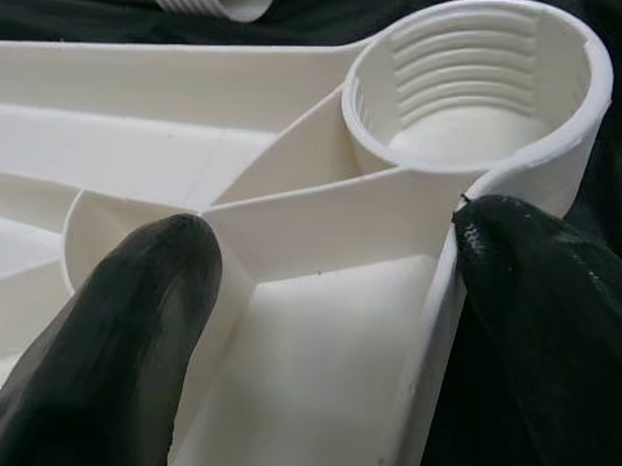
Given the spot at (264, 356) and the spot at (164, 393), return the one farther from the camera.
The spot at (264, 356)
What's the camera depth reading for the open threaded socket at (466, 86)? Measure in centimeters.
13.3 cm
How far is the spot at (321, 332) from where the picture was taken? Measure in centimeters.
12.6 cm
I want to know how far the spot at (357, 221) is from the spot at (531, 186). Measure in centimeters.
3.7 cm
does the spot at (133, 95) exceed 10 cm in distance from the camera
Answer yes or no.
Yes
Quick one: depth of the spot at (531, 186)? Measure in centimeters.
10.0 cm
